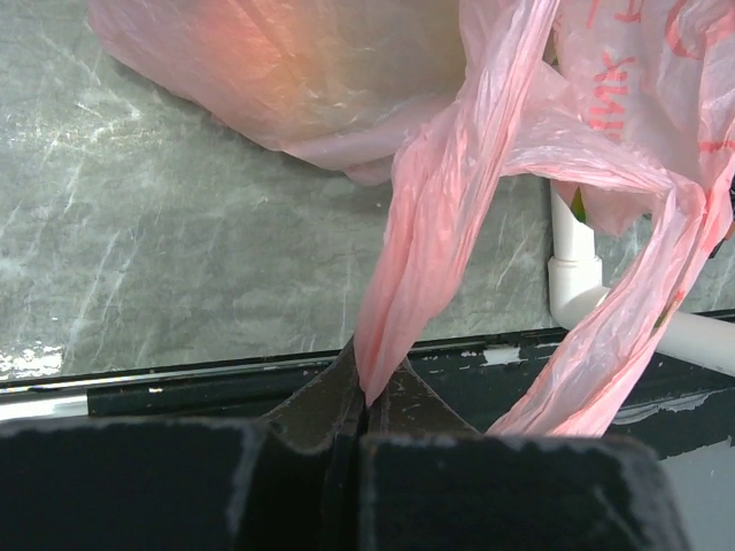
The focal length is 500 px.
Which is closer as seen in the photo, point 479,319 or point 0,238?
point 0,238

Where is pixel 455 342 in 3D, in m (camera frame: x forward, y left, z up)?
(0.313, -0.056, -0.043)

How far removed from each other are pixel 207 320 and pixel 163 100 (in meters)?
0.105

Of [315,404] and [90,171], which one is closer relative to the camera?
[315,404]

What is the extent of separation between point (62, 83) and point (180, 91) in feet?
0.155

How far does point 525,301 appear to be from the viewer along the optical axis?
327 millimetres

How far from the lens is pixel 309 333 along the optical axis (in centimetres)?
27.3

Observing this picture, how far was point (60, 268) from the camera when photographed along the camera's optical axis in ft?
0.737

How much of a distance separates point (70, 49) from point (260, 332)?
0.490ft

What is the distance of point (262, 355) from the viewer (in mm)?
265

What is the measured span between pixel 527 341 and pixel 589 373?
0.710 ft

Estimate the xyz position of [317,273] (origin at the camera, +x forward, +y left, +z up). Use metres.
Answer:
(0.269, 0.026, 0.001)

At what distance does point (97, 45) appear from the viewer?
0.217m

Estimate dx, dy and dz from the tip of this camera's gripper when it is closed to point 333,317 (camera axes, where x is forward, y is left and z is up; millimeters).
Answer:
(127, 22, -5)

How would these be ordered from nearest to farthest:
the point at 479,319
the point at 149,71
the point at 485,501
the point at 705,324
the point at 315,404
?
the point at 485,501
the point at 315,404
the point at 149,71
the point at 705,324
the point at 479,319

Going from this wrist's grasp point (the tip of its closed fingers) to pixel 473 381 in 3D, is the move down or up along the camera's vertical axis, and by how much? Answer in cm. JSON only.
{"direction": "down", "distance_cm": 5.1}

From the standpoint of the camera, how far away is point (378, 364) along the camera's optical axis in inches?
3.96

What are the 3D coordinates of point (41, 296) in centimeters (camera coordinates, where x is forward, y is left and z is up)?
(22.4, 14.1, -0.9)

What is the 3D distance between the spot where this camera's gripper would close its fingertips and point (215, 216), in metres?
0.132

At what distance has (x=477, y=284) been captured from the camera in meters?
0.310

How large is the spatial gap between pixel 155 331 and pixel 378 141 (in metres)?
0.139

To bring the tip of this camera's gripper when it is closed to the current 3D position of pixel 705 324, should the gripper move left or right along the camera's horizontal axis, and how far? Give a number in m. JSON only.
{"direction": "right", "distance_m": 0.167}

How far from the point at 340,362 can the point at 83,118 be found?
18.1 centimetres

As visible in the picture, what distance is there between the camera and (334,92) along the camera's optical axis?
219 millimetres

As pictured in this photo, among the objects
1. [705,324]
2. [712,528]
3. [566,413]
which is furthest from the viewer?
[712,528]

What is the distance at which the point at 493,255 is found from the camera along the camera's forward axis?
12.26 inches

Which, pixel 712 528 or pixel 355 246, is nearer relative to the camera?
pixel 355 246
